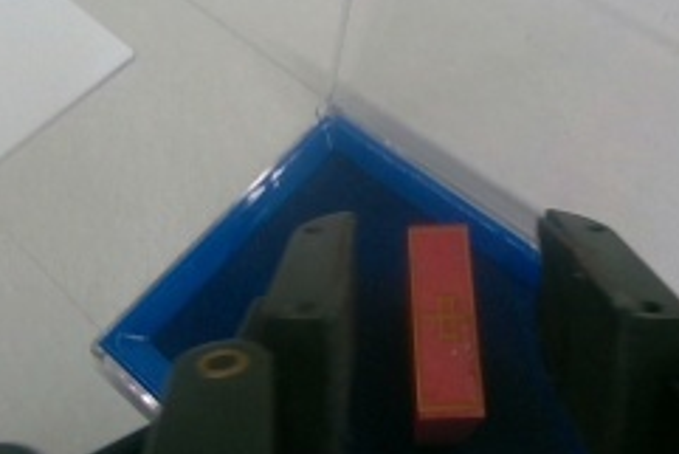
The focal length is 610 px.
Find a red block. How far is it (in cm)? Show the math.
Location: (446, 328)
Edge pixels: (409, 334), (476, 330)
Size in pixels = √((476 − 409)² + (334 − 330)²) = 67 px
Real size ≈ 1.0 cm
Distance = focal length × real size ÷ size in pixels = 610 × 1.0 ÷ 67 = 9.1 cm
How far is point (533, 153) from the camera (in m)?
0.18
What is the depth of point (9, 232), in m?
0.17
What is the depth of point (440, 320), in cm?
9.3
